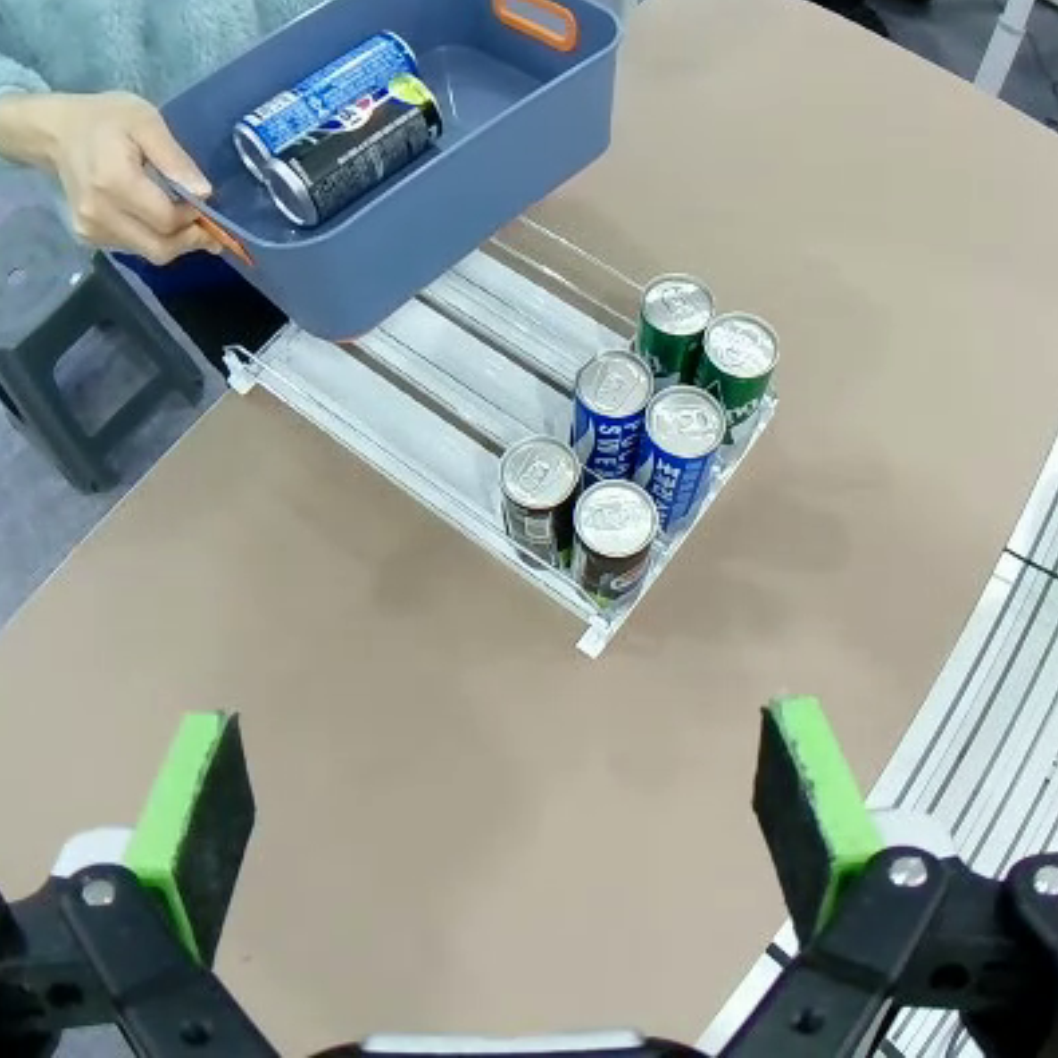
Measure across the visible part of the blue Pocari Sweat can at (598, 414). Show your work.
Real span ≈ 4.5 cm
Edges: (574, 409), (642, 423)
Span in pixels = √((642 - 574)² + (423 - 409)²) = 69 px
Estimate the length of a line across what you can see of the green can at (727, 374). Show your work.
Real span ≈ 4.7 cm
Edges: (700, 369), (768, 383)
Span in pixels = √((768 - 700)² + (383 - 369)²) = 69 px
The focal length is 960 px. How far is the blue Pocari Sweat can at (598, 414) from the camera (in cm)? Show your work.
Depth = focal length × real span / span in pixels = 960 × 4.5 / 69 = 62.6 cm
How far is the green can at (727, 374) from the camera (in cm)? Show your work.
Depth = focal length × real span / span in pixels = 960 × 4.7 / 69 = 65.4 cm
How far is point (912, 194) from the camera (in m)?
0.866
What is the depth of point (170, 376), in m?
1.763
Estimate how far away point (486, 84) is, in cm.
69.1
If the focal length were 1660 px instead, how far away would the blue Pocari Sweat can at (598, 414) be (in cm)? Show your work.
Depth = focal length × real span / span in pixels = 1660 × 4.5 / 69 = 108.3 cm
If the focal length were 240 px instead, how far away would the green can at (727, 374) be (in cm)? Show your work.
Depth = focal length × real span / span in pixels = 240 × 4.7 / 69 = 16.3 cm
